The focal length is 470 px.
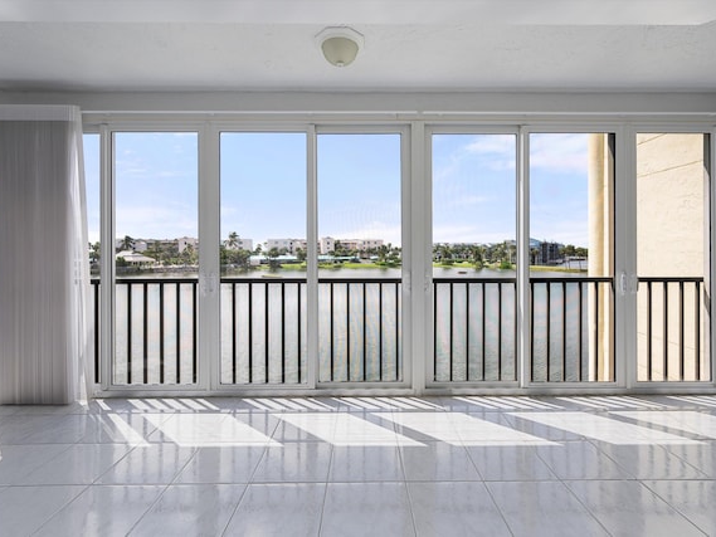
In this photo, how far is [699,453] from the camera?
2.73 meters

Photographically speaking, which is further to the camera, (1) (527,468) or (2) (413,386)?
(2) (413,386)

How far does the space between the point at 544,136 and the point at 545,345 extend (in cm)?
183

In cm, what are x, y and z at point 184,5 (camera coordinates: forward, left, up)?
(240, 89, 134)

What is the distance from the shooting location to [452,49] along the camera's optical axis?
3.13m

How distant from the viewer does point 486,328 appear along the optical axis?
4213 mm

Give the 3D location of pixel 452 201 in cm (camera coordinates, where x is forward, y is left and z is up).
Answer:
(400, -81, 57)

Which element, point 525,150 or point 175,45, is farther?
point 525,150

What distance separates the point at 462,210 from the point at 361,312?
128 centimetres

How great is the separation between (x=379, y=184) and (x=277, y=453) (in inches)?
90.2

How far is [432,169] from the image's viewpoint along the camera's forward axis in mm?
3973

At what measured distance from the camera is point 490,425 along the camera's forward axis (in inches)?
127

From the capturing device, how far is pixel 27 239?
145 inches

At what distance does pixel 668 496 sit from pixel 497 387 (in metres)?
1.75

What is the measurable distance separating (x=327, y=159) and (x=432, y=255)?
1.22 meters

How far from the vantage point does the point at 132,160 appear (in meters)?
3.96

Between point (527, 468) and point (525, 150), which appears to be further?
point (525, 150)

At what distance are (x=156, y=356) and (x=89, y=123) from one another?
6.70ft

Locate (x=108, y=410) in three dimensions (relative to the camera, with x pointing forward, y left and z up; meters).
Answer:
(3.61, 1.91, -1.09)

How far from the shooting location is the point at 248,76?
356 centimetres

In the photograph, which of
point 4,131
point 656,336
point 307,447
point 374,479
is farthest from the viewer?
point 656,336

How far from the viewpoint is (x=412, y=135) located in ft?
13.0

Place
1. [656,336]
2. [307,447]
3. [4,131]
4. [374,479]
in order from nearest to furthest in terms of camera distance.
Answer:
1. [374,479]
2. [307,447]
3. [4,131]
4. [656,336]
